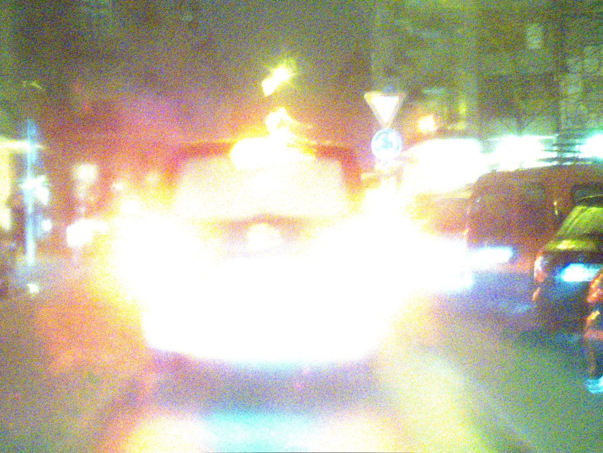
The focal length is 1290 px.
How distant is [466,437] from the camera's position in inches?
326

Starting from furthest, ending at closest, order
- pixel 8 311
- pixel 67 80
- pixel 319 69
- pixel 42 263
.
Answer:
pixel 67 80, pixel 42 263, pixel 319 69, pixel 8 311

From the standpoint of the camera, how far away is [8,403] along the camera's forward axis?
377 inches

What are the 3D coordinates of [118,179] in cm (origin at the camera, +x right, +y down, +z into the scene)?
(-877, -222, 6183)

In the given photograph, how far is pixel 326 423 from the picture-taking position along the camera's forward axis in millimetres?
8939

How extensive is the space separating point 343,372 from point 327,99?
1706cm

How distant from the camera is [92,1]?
59.8 m

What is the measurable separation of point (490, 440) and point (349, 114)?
61.3ft

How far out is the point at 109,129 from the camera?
198 ft

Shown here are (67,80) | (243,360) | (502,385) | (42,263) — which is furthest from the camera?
(67,80)

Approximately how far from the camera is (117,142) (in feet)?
202

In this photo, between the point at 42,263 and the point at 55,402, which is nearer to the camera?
the point at 55,402

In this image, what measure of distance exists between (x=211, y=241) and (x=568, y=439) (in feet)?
10.4

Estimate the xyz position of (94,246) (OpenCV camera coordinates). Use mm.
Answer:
(-4924, 474, 30665)

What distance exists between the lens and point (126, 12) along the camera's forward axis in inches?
2409

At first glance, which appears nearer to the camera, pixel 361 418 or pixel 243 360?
pixel 361 418

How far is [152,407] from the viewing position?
963cm

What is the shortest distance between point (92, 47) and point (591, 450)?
5422 cm

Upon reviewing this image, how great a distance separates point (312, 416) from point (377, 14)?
18.0 meters

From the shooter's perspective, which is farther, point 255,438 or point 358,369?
point 358,369

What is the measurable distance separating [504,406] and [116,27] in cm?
5390

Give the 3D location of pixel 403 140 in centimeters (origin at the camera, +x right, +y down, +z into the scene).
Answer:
(209, -175, 2651)

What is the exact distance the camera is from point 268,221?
9.86m
